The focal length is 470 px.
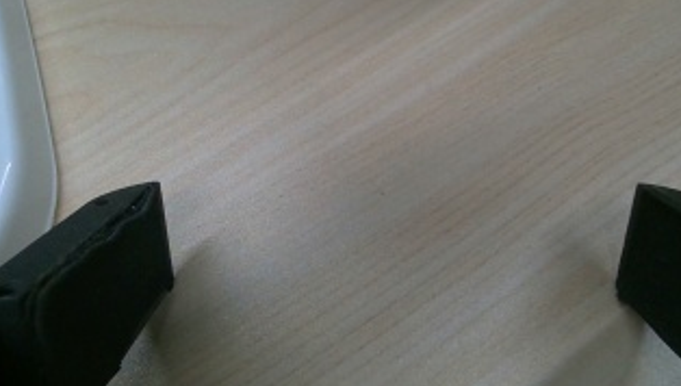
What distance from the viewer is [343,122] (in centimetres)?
11.8

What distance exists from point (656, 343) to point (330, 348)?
0.217 ft

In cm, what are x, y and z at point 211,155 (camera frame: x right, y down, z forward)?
(-3.1, -0.9, 11.6)

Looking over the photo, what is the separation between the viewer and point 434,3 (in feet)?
0.434

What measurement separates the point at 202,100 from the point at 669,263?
10.7 centimetres

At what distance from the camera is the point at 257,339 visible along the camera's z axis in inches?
3.86

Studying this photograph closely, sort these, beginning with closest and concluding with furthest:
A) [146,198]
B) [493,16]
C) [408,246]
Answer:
[146,198] < [408,246] < [493,16]

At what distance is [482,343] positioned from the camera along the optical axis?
0.315ft

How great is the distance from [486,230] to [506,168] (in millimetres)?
17

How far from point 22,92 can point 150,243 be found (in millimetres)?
73

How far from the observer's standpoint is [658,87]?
4.66 inches

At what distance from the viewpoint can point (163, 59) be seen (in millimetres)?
128

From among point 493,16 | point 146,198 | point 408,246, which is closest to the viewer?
point 146,198

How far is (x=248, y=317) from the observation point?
10.0 centimetres

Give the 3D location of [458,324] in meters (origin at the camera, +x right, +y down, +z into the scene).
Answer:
(0.024, 0.027, 0.098)

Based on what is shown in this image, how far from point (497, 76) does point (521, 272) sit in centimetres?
5.2

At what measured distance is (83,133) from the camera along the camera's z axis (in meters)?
0.120

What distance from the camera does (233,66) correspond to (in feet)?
0.414

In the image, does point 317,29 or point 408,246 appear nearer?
point 408,246

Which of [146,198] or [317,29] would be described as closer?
[146,198]

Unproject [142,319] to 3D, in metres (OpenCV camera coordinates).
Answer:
(-0.033, 0.021, 0.079)

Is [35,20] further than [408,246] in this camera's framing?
Yes

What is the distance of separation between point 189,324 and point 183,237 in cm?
1.9
